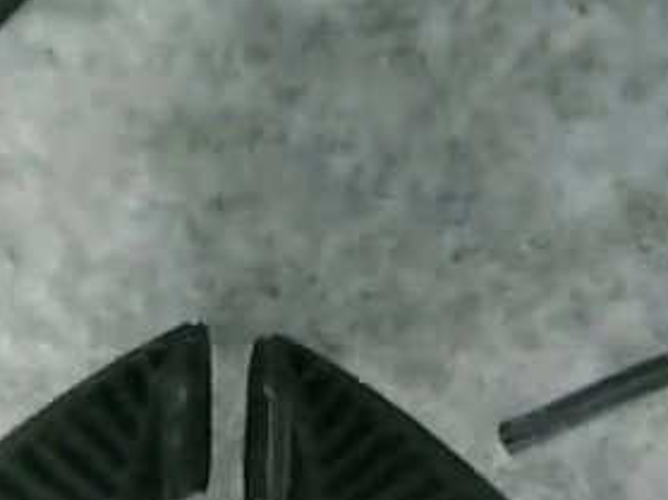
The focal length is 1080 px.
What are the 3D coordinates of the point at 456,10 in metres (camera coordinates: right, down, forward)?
(0.013, -0.025, 0.111)

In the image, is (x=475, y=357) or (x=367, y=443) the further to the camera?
(x=475, y=357)

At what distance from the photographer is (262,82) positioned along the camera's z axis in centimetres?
11.5

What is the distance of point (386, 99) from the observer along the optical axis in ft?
0.38

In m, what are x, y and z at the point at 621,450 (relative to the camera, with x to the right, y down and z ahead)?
(0.036, 0.025, 0.140)

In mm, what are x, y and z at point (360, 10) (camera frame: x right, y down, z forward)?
(3, -25, 111)

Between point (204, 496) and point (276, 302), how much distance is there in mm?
32

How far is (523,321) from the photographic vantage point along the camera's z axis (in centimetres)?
13.0

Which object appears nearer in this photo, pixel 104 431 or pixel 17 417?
pixel 104 431

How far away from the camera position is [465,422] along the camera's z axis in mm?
137

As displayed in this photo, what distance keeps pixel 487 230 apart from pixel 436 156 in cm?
1.1

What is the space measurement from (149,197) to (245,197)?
0.035 feet

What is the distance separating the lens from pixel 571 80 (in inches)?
4.54

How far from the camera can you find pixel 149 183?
12.0cm

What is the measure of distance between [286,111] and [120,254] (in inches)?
1.04

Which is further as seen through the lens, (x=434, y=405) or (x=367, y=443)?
(x=434, y=405)

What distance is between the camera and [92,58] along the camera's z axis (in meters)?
0.11

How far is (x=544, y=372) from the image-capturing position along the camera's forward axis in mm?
134

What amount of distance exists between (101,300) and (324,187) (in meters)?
0.03

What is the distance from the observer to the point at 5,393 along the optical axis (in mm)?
135

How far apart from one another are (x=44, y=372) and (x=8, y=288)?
0.041 ft
